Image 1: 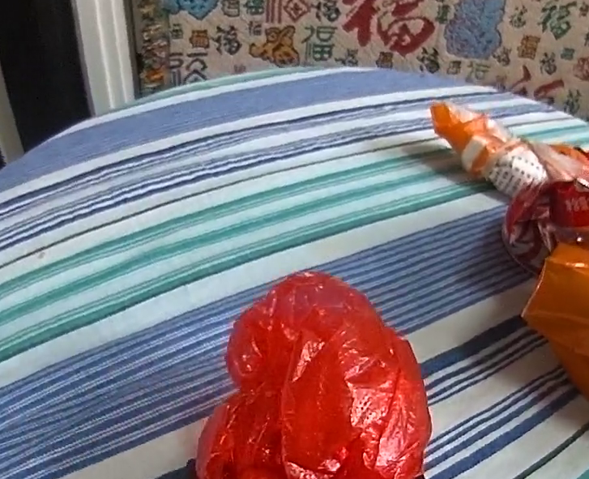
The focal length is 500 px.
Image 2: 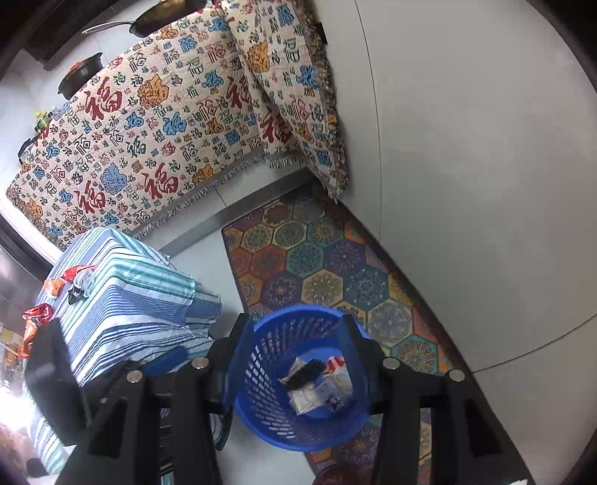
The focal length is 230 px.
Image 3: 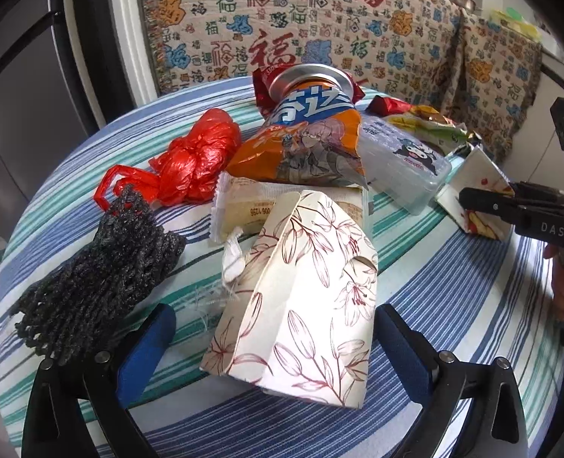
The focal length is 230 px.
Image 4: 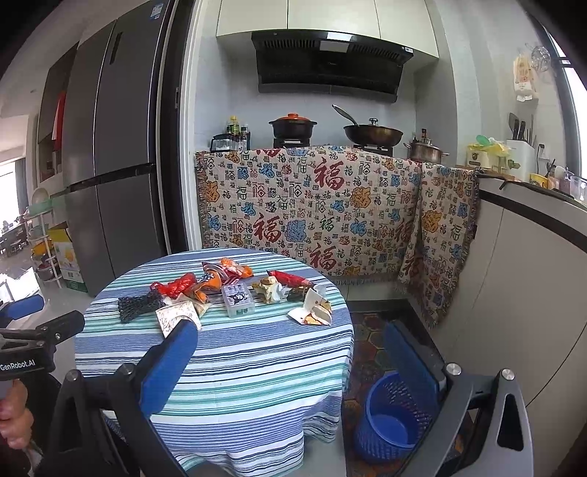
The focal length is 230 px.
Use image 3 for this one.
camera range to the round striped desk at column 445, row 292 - 5 inches
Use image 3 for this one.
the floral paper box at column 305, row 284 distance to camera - 3 inches
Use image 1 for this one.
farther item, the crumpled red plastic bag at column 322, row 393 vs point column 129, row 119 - Point column 129, row 119
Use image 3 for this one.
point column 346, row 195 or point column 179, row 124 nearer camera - Point column 346, row 195
